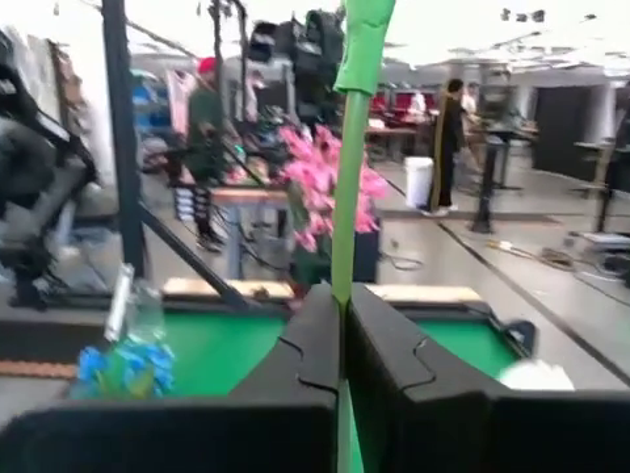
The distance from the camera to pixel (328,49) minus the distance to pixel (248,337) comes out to -183 mm.
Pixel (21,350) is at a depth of 2128 mm.
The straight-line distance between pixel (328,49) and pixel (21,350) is 2333 mm.
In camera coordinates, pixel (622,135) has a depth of 3596 mm.
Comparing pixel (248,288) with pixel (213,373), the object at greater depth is pixel (248,288).
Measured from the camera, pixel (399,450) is 62 mm away.
